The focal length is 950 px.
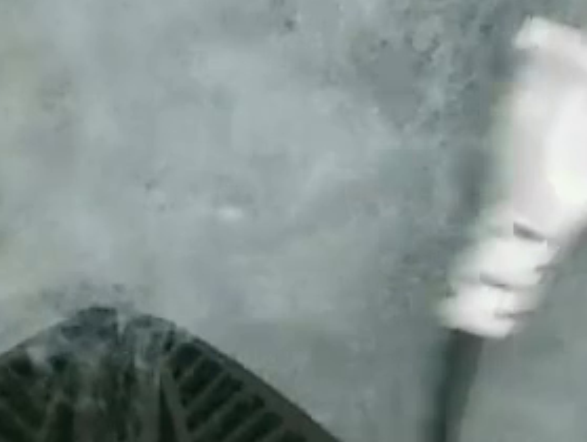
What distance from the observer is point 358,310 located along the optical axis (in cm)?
12.8

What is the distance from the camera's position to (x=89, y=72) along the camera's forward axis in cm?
11.0

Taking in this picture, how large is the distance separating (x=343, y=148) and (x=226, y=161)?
0.050 ft

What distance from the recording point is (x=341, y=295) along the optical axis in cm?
12.7

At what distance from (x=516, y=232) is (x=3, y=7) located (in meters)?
0.07

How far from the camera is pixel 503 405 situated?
13.7cm

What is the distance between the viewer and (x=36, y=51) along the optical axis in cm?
10.8

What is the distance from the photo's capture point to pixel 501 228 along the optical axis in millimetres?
127

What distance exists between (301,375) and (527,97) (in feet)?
0.15

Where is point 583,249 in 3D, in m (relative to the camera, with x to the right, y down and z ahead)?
(0.039, 0.004, 0.134)

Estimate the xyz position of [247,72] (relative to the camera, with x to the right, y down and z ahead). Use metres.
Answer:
(-0.006, -0.018, 0.116)

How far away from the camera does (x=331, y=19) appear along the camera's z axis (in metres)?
0.12

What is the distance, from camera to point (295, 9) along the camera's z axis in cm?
11.5

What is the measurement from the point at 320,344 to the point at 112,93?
0.04m

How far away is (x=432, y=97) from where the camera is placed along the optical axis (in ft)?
0.40

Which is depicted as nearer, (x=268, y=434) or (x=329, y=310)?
(x=268, y=434)

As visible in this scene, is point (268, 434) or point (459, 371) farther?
point (459, 371)

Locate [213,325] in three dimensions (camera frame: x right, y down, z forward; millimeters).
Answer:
(-10, 14, 123)

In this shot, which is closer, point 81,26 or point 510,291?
point 81,26

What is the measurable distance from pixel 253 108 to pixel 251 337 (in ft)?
0.10
